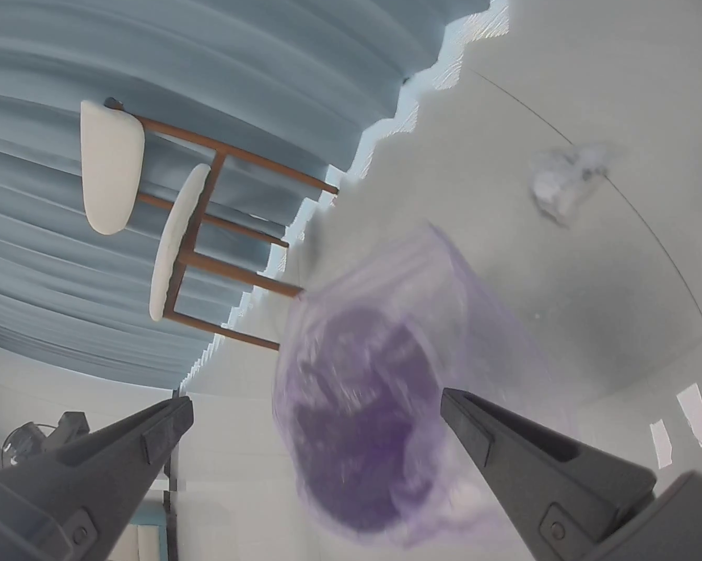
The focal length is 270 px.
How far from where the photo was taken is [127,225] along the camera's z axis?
773mm

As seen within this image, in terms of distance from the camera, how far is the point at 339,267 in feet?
2.507

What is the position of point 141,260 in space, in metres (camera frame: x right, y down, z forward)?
(-0.876, -0.076, 0.936)

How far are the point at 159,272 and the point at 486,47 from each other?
2.848 ft

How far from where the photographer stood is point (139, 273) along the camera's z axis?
3.427 ft

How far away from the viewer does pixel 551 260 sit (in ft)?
1.111

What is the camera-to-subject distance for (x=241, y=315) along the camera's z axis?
1.371m

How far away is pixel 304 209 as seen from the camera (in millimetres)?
994

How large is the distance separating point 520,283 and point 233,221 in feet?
2.979

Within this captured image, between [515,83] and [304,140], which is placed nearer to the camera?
[515,83]

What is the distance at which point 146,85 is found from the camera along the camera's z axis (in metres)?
0.473

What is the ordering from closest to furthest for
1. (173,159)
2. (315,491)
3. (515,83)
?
(315,491) → (515,83) → (173,159)

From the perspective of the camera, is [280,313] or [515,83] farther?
[280,313]

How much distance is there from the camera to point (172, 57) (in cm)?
43.9

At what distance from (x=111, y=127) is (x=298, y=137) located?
48.5 cm

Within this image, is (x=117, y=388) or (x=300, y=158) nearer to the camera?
(x=300, y=158)

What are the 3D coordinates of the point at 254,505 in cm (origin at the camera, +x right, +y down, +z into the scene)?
(-33.9, 85.5, 80.4)

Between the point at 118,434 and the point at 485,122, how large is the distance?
0.633 m

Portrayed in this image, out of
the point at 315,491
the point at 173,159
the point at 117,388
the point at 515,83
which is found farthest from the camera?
the point at 117,388

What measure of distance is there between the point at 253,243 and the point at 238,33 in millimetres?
764

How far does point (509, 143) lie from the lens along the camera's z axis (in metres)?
0.416

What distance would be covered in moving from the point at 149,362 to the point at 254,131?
2.284 metres

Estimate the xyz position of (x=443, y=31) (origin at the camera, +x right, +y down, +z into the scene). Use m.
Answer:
(0.255, -0.630, 0.520)
